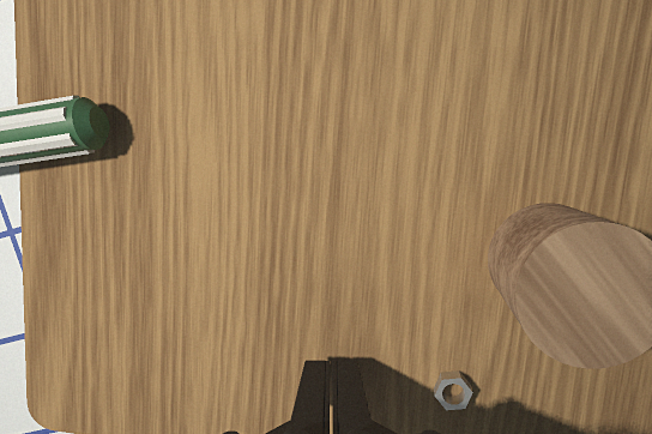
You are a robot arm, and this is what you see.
lateral delta fingertips to the cylinder at x=581, y=284
[mm]
right: 53 millimeters

How much approach distance remains between the fingertips and pixel x=249, y=379? [mm]
11 millimeters

Lateral offset, tool tip to the nut? [mm]
right: 36 millimeters

In order to align with pixel x=249, y=379, should the arm translate left or right?
left

